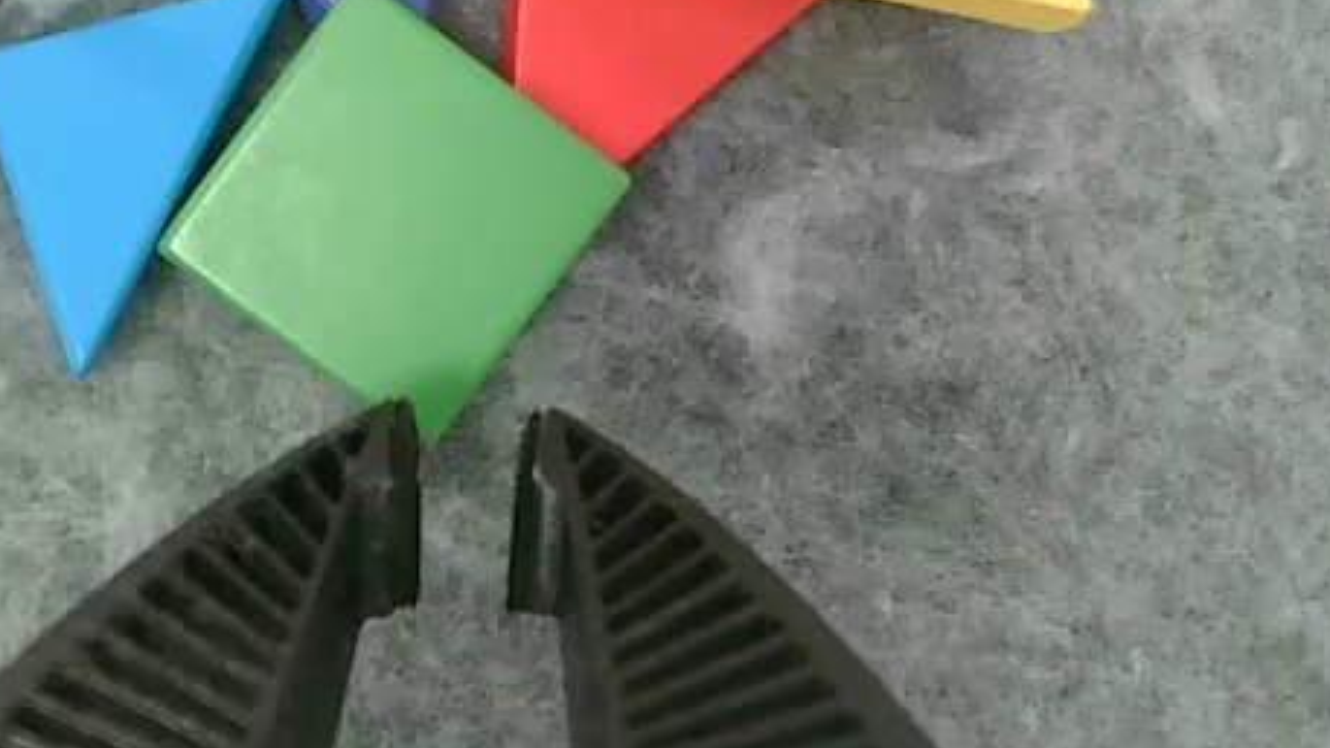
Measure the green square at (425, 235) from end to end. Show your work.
True span ≈ 3.4 cm
Endpoints: (258, 111), (531, 314)
Apparent span = √((531 − 258)² + (314 − 111)²) = 340 px
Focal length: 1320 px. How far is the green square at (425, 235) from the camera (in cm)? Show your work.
Depth = focal length × true span ÷ apparent span = 1320 × 3.4 ÷ 340 = 13.2 cm
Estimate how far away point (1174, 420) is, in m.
0.168
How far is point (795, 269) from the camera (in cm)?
15.8
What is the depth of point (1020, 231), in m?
0.167
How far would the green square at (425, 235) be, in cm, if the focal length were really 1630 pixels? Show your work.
Depth = focal length × true span ÷ apparent span = 1630 × 3.4 ÷ 340 = 16.3 cm
